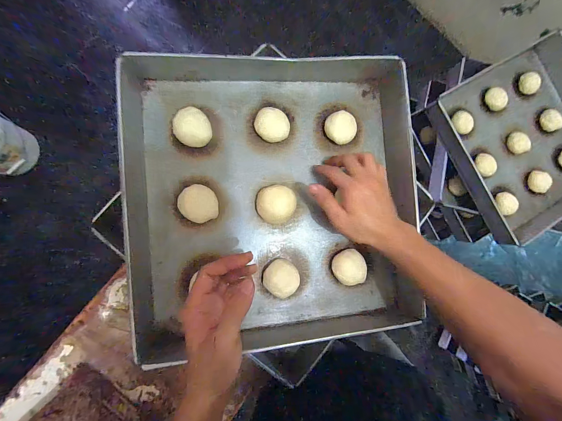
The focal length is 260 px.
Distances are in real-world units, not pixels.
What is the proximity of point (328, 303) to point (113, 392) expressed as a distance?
0.481 meters

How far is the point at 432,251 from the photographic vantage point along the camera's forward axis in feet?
1.094

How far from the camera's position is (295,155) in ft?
1.436

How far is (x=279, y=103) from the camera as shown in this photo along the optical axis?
16.95 inches

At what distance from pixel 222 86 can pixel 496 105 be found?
0.712 metres

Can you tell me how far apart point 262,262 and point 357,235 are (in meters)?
0.155

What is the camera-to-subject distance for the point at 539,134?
710 millimetres

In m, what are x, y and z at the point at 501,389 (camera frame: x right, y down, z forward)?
(0.231, 0.188, 0.275)

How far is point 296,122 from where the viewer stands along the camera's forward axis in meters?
0.436

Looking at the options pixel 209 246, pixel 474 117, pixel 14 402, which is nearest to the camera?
pixel 209 246

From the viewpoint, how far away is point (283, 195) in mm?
402

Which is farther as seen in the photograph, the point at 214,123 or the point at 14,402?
the point at 14,402

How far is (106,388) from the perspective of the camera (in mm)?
528

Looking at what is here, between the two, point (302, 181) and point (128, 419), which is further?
point (128, 419)

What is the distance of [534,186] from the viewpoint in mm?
701

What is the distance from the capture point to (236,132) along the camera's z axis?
0.418 metres

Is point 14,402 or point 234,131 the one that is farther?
point 14,402

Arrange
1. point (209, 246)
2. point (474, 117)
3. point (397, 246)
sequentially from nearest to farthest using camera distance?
point (397, 246), point (209, 246), point (474, 117)

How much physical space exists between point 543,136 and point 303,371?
0.867 metres

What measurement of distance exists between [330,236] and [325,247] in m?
0.020

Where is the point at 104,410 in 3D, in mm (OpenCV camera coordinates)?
(-351, 399, 521)

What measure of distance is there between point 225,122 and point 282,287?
272 mm

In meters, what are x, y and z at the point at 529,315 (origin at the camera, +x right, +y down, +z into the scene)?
(0.259, 0.109, 0.273)
